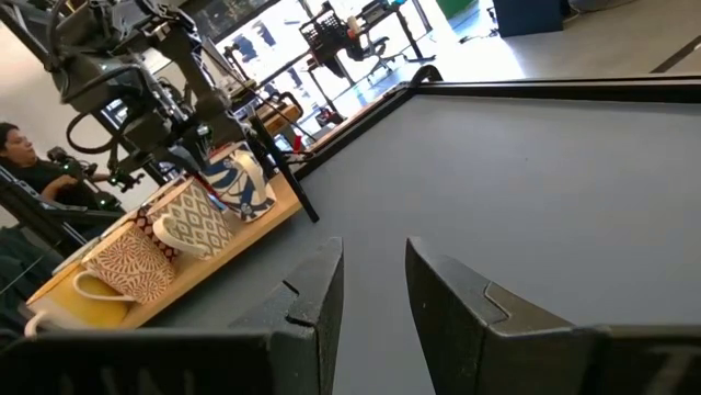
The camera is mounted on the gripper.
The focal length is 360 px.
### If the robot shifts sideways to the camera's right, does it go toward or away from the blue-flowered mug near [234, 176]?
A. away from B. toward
A.

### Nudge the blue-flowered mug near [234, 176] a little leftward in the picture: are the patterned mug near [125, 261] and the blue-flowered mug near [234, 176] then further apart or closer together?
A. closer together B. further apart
A.

